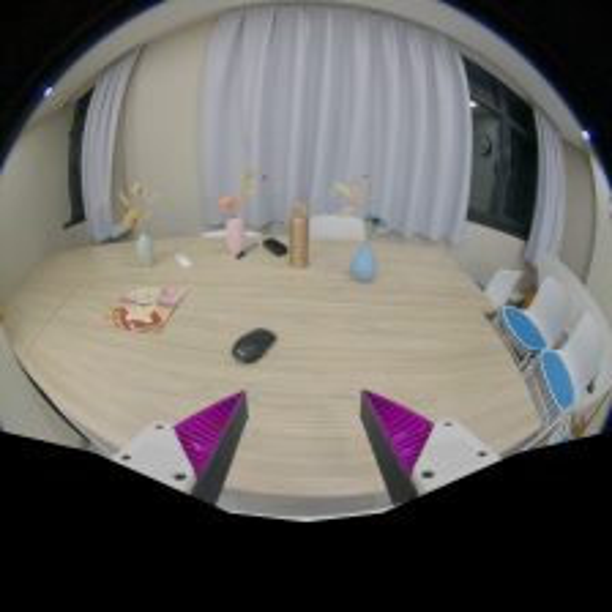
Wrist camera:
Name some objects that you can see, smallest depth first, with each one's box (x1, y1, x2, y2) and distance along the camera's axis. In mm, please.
black computer mouse: [232, 328, 276, 363], 489 mm
colorful magazine: [104, 287, 186, 333], 585 mm
artificial flower: [126, 210, 139, 227], 674 mm
brown bottle: [290, 205, 309, 268], 724 mm
blue vase: [350, 243, 377, 281], 724 mm
artificial flower: [219, 197, 238, 210], 746 mm
green vase: [137, 235, 156, 268], 769 mm
pink vase: [227, 216, 246, 254], 835 mm
small black object: [262, 238, 287, 257], 903 mm
white blue chair: [475, 270, 522, 311], 1163 mm

